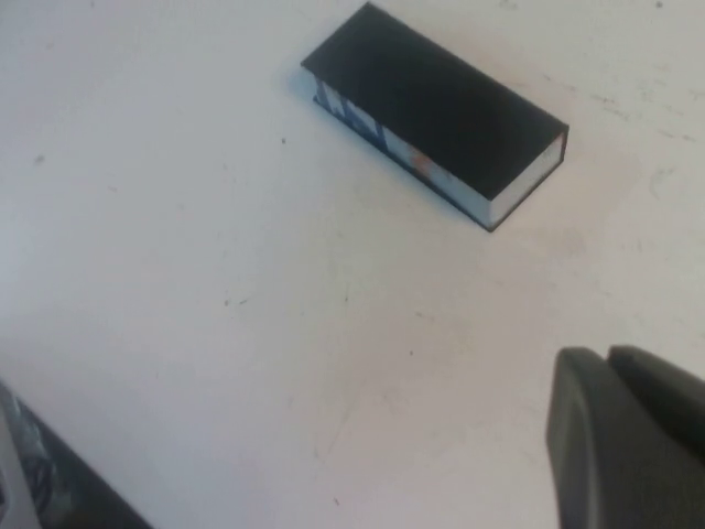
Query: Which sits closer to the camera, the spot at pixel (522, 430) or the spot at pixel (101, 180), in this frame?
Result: spot at pixel (522, 430)
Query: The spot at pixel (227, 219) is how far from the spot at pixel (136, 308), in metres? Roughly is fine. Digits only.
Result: 0.08
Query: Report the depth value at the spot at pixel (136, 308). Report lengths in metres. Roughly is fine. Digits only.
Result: 0.44
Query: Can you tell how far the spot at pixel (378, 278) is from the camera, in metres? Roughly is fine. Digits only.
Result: 0.42
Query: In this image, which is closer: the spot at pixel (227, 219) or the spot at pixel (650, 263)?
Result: spot at pixel (650, 263)
